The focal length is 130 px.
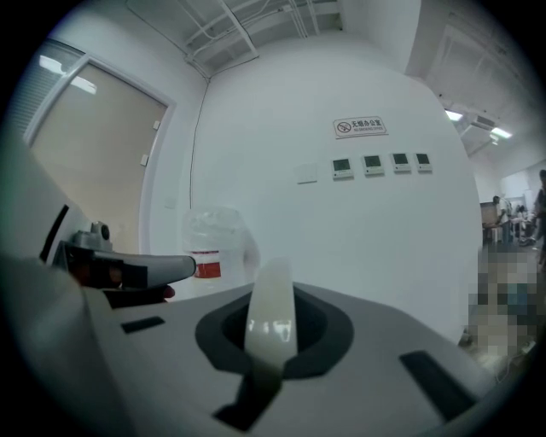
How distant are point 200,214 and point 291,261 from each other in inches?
16.14

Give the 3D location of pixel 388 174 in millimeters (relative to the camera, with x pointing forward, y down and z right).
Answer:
(419, -179, 470)

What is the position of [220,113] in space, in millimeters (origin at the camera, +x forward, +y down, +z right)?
(836, -845, -447)

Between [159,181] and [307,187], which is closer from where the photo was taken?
[307,187]

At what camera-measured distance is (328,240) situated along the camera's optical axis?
495 millimetres

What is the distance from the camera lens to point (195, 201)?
0.81 metres

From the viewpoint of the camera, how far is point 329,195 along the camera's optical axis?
50.7 cm

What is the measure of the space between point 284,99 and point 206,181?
726mm

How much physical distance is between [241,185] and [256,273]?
46.2cm

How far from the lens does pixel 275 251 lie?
0.57 metres

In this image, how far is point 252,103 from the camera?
2.360 ft

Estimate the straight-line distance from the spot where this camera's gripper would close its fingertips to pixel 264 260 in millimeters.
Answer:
505

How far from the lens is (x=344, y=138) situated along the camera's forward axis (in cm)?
49.6

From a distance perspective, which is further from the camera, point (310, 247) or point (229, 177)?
point (229, 177)

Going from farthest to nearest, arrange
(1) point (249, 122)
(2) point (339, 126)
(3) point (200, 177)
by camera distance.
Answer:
(3) point (200, 177), (1) point (249, 122), (2) point (339, 126)

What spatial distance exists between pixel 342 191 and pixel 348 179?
59 millimetres

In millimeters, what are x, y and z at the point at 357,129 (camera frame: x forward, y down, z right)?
(474, -414, 383)

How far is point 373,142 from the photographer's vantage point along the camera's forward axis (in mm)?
445

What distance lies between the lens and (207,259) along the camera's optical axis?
1.359ft

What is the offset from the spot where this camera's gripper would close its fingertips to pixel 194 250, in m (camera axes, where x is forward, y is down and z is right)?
(0.305, 0.065, -0.282)

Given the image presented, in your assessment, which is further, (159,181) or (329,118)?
(159,181)

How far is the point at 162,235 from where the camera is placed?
76.2 cm

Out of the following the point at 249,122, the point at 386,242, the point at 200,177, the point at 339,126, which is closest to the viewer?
the point at 386,242

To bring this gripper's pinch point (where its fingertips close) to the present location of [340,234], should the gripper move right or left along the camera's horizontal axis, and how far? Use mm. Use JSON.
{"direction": "right", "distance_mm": 267}

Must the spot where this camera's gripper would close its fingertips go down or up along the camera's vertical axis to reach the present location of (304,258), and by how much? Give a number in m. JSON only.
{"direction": "down", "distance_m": 0.118}

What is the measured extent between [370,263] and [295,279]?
12.48 inches

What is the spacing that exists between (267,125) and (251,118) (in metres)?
0.16
